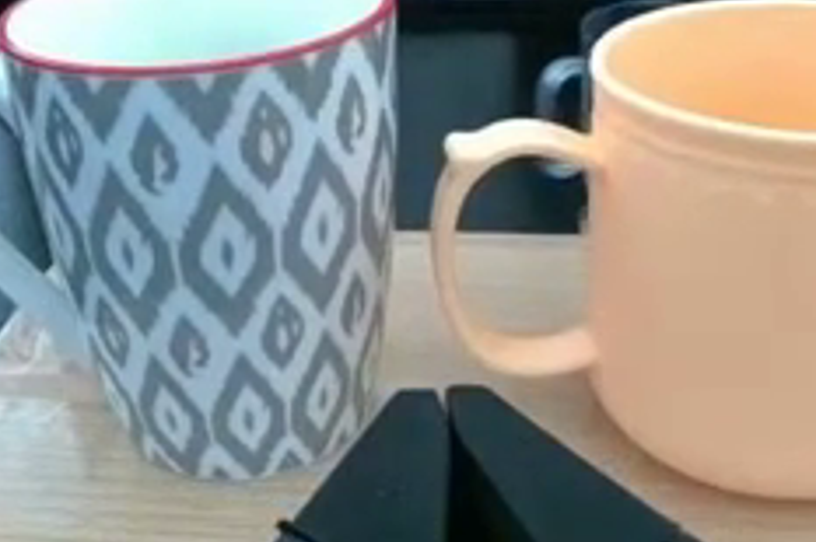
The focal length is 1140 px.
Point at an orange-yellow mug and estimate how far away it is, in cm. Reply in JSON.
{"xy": [800, 152], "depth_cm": 19.5}
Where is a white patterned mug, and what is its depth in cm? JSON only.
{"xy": [187, 82], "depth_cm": 20.6}
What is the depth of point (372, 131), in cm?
23.1
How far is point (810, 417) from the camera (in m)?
0.23
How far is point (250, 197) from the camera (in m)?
0.22
